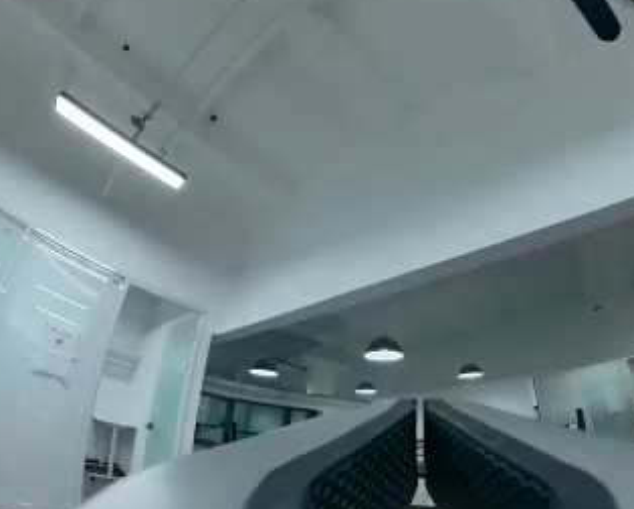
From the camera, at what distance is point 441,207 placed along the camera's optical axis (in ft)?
6.518

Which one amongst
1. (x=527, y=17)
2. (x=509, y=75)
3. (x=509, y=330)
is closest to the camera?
(x=527, y=17)

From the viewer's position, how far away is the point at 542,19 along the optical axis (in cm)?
161.8

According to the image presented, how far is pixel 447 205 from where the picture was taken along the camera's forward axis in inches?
76.95

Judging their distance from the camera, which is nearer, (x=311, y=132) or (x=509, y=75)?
(x=509, y=75)

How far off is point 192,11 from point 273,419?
8.270m

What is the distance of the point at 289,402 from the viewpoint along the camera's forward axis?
271.94 inches

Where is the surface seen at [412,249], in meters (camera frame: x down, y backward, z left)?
(-0.036, -1.998, -0.641)

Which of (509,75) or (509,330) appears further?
(509,330)

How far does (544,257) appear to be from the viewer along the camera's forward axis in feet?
12.473

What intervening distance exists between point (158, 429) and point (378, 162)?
3905mm

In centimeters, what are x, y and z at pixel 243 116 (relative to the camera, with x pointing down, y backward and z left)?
(-135.4, -301.6, 77.9)

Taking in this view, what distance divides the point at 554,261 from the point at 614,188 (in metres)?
3.510

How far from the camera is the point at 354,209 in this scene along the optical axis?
274.1cm

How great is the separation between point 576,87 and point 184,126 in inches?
142.63

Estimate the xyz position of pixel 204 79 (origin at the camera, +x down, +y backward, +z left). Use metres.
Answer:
(-1.590, -2.731, 1.117)

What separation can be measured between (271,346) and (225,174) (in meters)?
4.360

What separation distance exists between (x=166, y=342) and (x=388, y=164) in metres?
3.559

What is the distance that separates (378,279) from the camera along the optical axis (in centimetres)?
211.5

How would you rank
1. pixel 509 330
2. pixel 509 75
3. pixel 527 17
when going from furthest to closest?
pixel 509 330 > pixel 509 75 > pixel 527 17

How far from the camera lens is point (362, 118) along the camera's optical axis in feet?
9.301

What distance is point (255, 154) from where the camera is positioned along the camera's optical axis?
133.41 inches

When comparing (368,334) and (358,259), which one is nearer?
(358,259)
